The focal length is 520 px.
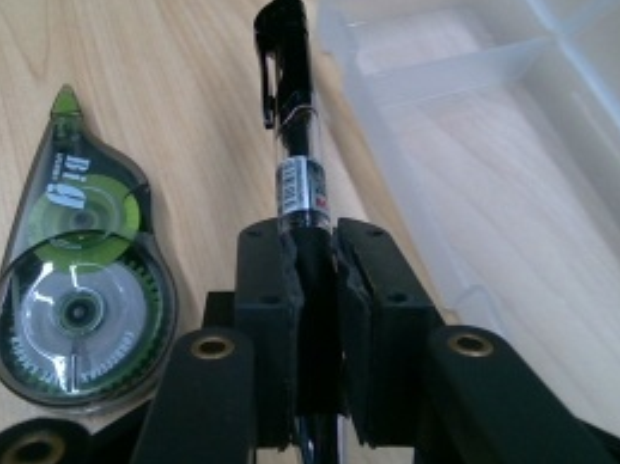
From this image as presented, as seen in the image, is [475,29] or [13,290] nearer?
[13,290]

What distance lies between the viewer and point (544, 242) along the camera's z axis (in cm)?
17.1

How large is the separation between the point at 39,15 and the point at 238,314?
173 mm

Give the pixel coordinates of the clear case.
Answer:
[599,118]

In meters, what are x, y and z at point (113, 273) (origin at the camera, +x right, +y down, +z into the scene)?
(-0.052, 0.011, 0.135)

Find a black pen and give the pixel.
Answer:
(293, 118)

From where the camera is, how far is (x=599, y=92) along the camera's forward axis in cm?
20.1

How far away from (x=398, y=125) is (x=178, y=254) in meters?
0.088

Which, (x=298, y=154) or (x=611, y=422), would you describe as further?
(x=611, y=422)

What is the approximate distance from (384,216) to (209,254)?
0.185 feet

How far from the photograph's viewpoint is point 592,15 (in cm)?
21.7

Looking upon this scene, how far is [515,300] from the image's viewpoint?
0.528 feet

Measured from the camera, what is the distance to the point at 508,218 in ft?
0.568

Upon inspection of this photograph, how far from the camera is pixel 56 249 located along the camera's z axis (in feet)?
0.441

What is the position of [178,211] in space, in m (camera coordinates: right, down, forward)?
(-0.041, -0.006, 0.160)

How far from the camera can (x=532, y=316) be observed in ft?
0.522

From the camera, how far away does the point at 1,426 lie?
128 mm

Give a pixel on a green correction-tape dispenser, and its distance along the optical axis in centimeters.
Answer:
(80, 292), 13.2 centimeters

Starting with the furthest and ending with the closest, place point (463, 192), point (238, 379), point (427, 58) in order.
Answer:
point (427, 58)
point (463, 192)
point (238, 379)
